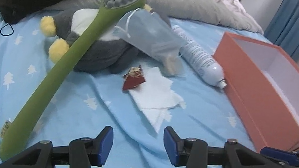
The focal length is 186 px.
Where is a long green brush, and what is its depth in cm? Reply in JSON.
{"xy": [70, 61], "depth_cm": 29.7}
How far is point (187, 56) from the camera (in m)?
0.487
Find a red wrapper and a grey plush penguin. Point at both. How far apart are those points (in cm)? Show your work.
Red wrapper: at (133, 81), depth ≈ 36.4 cm
Grey plush penguin: at (95, 49), depth ≈ 33.8 cm
Gap in the image plane ≈ 9.4 cm
Depth gap = 36.4 - 33.8 = 2.6 cm
Total distance = sqrt(gap in the image plane^2 + depth gap^2) = sqrt(9.4^2 + 2.6^2) = 9.8 cm
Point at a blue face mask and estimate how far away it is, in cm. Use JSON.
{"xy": [149, 31], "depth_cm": 39.1}
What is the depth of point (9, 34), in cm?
41.3
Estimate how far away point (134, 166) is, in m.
0.272
